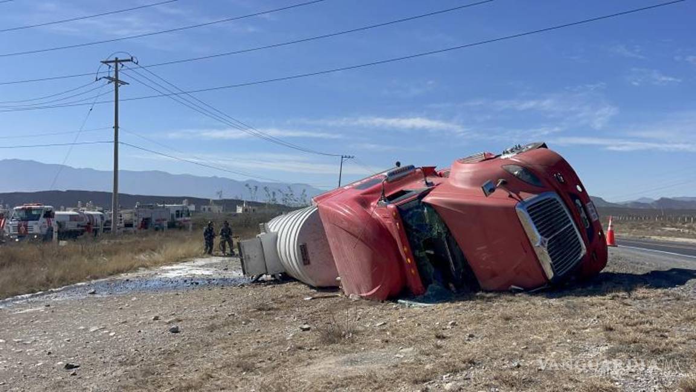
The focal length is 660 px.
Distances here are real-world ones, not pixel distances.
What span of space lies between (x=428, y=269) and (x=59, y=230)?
42.9 metres

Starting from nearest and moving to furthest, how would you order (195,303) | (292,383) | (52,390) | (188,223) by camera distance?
(292,383), (52,390), (195,303), (188,223)

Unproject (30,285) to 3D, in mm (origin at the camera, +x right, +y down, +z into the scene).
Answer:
(-9106, 2556, 18859)

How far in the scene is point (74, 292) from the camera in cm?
1770

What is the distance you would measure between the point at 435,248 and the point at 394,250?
2.11ft

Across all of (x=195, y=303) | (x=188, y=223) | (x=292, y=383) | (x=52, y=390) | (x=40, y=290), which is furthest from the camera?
(x=188, y=223)

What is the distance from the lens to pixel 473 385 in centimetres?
529

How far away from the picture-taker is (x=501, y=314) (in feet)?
25.8

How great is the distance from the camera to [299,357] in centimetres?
752

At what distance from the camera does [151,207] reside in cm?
5925

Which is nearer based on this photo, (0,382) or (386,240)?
(0,382)

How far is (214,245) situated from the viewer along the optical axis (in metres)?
33.5

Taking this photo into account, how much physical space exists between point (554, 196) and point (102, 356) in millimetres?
6821

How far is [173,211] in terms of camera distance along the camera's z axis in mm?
61375

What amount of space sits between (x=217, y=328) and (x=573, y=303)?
5.56m

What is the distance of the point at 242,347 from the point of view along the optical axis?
28.9 ft

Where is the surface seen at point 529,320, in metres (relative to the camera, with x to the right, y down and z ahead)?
(2.04, 1.40, 7.40)

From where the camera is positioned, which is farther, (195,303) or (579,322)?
(195,303)

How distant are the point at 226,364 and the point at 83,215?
1866 inches

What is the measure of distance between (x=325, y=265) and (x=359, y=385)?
8.29 m

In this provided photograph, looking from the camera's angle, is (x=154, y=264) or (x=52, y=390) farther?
(x=154, y=264)

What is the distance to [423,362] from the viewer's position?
20.7ft

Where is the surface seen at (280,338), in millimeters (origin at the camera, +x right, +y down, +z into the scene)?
(-932, 1951, 9016)
